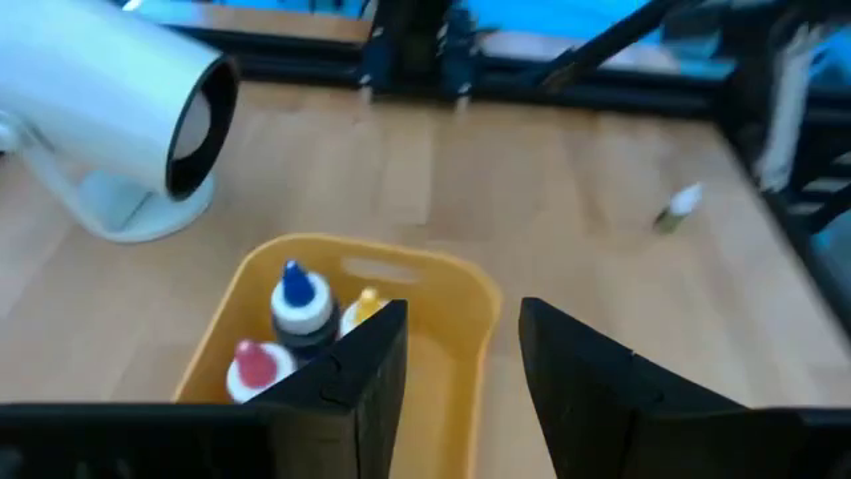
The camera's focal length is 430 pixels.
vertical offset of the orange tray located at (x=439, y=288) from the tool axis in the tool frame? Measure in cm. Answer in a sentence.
The gripper's vertical error to the orange tray located at (x=439, y=288), expressed in its own frame, is 6.0 centimetres down.
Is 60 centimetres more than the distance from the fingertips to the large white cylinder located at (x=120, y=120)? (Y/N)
Y
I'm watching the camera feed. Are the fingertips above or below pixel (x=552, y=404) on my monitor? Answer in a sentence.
In the shot, the fingertips are above pixel (x=552, y=404).
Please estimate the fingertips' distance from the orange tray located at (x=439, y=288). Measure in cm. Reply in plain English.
Straight-line range from the fingertips to the orange tray located at (x=439, y=288): 15.4 centimetres.
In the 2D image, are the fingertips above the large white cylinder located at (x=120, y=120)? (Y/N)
N.
